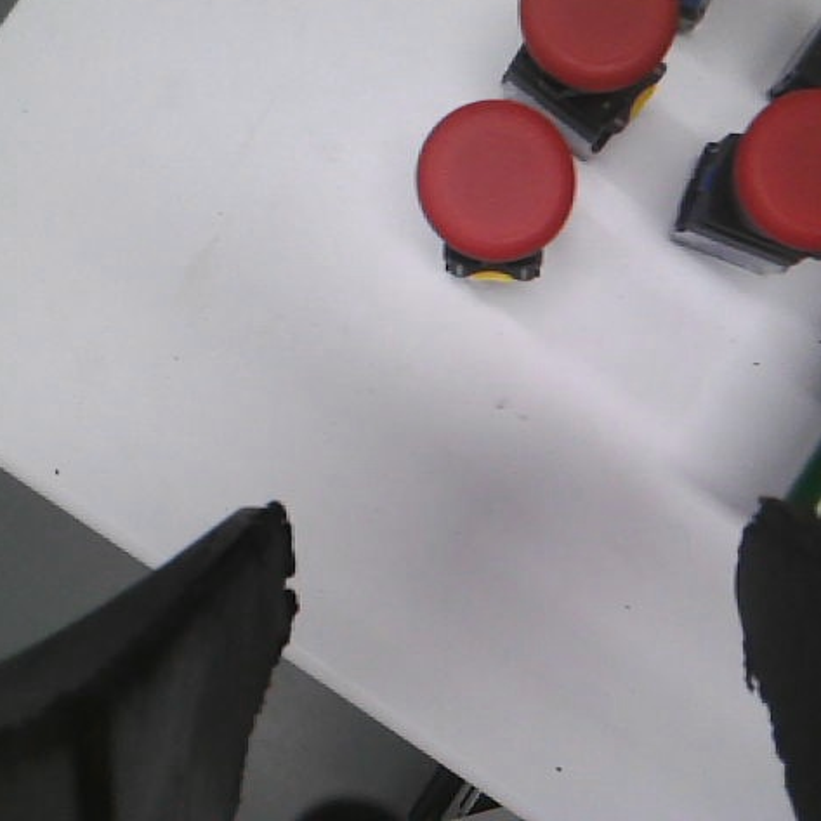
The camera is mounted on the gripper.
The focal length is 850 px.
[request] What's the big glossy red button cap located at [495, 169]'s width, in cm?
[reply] ~3.8 centimeters
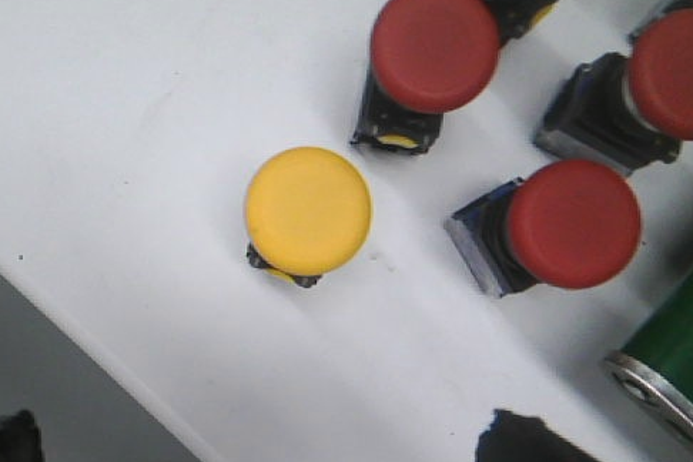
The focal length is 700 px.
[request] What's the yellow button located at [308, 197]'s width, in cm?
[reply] ~3.7 centimeters
